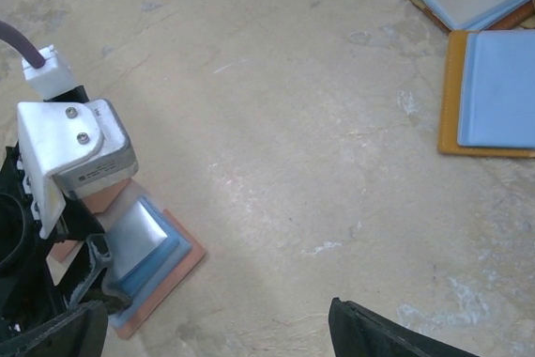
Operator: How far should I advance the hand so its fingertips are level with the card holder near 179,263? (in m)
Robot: It's 0.15 m.
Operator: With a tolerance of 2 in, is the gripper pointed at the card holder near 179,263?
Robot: no
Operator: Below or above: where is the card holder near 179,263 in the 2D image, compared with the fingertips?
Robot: In the 2D image, the card holder near 179,263 is above the fingertips.
